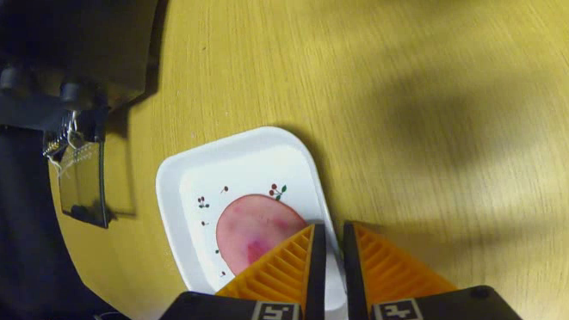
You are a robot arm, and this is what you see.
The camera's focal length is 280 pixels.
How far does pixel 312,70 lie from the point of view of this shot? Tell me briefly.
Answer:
Approximately 167 millimetres.
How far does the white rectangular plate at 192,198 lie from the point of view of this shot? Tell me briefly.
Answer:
Approximately 226 millimetres.
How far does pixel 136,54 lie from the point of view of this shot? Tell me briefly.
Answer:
Approximately 231 millimetres.
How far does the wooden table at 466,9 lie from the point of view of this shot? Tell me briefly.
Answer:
Approximately 113 millimetres.
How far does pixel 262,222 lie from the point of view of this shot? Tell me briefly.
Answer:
Approximately 185 millimetres.
